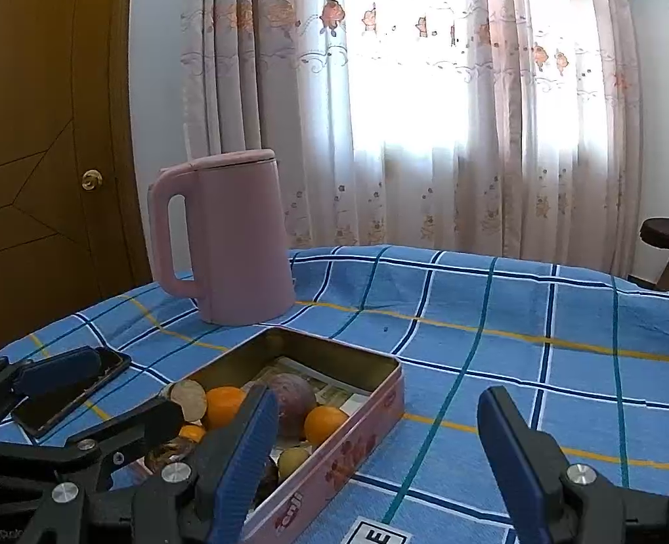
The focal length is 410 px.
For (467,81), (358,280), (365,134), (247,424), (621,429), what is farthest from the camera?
(467,81)

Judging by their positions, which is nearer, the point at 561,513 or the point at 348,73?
the point at 561,513

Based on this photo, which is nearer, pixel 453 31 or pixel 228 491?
pixel 228 491

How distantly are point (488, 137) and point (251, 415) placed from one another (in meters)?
1.46

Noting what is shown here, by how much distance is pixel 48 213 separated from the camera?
2.952 ft

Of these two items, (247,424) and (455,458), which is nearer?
(247,424)

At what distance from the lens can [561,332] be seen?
0.38 meters

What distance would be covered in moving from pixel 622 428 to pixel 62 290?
1.25m

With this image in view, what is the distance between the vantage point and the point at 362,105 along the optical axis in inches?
45.67

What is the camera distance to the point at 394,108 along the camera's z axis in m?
1.24

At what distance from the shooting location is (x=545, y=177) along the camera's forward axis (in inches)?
61.99

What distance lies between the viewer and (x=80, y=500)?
0.07m

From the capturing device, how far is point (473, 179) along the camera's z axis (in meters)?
1.41

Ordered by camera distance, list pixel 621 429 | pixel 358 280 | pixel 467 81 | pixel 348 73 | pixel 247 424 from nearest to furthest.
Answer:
1. pixel 247 424
2. pixel 621 429
3. pixel 358 280
4. pixel 348 73
5. pixel 467 81

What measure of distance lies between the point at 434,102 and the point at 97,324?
1.23 meters

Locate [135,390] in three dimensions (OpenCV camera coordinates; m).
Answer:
(-0.209, 0.119, 0.369)

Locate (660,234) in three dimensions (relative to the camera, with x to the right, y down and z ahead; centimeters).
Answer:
(156.5, -20.2, 148.0)

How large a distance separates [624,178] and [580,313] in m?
2.08

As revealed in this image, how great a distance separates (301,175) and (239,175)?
69.1cm

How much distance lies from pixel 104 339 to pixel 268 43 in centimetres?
91.0

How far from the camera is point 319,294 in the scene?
564 millimetres

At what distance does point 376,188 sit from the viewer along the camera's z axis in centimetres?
127.6

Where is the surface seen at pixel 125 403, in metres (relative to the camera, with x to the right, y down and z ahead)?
(-0.211, 0.126, 0.346)
